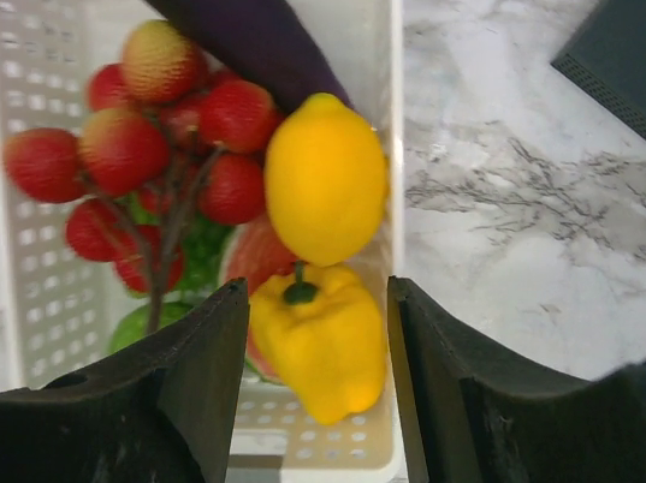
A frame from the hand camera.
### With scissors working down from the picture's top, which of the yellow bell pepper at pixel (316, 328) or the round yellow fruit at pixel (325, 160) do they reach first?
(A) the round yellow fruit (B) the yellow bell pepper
(A)

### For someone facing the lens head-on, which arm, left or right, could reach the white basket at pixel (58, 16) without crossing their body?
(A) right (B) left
(A)

